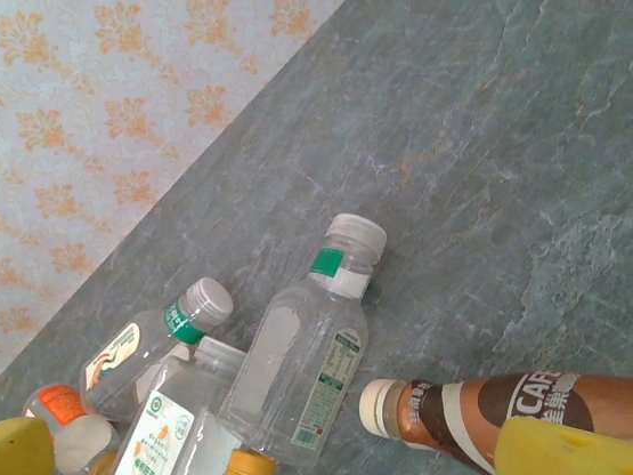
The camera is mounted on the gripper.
To line the gripper up with the green label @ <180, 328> along the image's horizontal axis, should it move left or right?
Answer: left
On the image's horizontal axis, does the green label fall left or right of the white-capped bottle @ <309, 343>?
Answer: left
To get to the brown bottle @ <456, 419>, which way along the depth axis does the green label move, closer to the camera or farther from it?
Answer: closer
Would a person carrying the white-capped bottle @ <309, 343> over to the brown bottle @ <456, 419> have to move it toward the right or the left side of the photo?
Answer: right
To get the brown bottle @ <456, 419> onto the white-capped bottle @ <309, 343>, is the required image direction down or up?
Answer: up
To reach the green label in this image, which way should the brown bottle @ <456, 419> go vertically?
Answer: up
